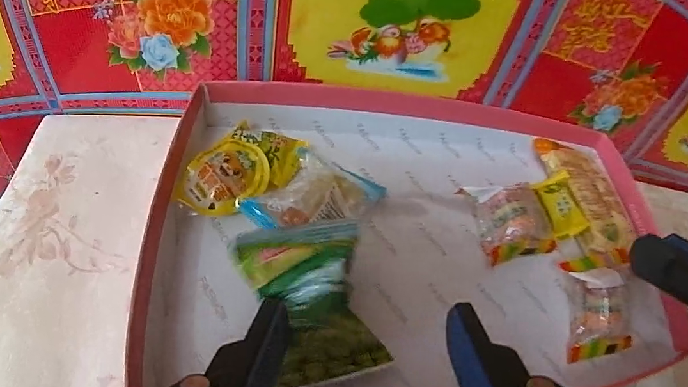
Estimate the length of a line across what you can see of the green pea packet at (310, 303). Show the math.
Real size ≈ 6.1 cm
Edges: (291, 227), (331, 381)
Size in pixels = √((331 - 291)² + (381 - 227)²) = 159 px
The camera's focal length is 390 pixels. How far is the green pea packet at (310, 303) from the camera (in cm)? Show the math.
Distance = focal length · real size / size in pixels = 390 · 6.1 / 159 = 15.0 cm
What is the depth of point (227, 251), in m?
0.17
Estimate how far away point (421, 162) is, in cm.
23.3
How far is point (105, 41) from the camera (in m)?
0.17
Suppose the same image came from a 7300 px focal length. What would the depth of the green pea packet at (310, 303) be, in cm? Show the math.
Distance = focal length · real size / size in pixels = 7300 · 6.1 / 159 = 280.1 cm
